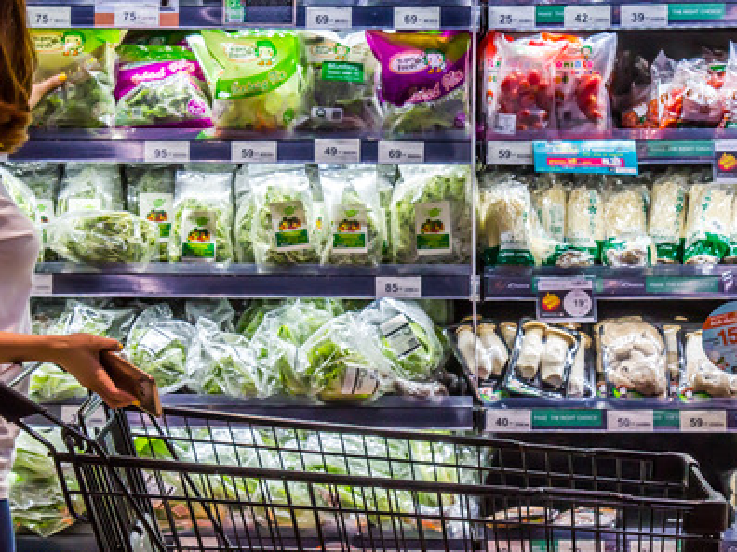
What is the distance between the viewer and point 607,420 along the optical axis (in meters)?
3.12

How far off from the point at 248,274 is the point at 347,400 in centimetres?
40

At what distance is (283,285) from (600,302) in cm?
118

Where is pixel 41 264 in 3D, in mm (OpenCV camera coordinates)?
(-820, -29, 2963)

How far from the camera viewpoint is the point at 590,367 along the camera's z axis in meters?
3.40

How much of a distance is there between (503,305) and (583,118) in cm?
68

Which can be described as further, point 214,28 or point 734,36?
point 734,36

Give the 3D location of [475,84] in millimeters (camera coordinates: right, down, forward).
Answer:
(287, -520, 3325)

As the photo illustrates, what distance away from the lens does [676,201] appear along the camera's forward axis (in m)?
3.51

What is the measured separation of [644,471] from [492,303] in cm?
174

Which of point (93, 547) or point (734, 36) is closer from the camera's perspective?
point (93, 547)

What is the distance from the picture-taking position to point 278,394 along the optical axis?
10.1 feet

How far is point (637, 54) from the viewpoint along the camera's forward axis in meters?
3.75

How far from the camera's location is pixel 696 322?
141 inches

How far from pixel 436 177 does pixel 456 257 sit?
219 millimetres

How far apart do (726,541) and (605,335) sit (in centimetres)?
63

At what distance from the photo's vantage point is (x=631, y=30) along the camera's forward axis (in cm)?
377

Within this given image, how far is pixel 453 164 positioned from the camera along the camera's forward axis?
327cm

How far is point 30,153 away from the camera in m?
2.98

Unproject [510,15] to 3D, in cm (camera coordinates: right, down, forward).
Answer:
(36, -66, 310)
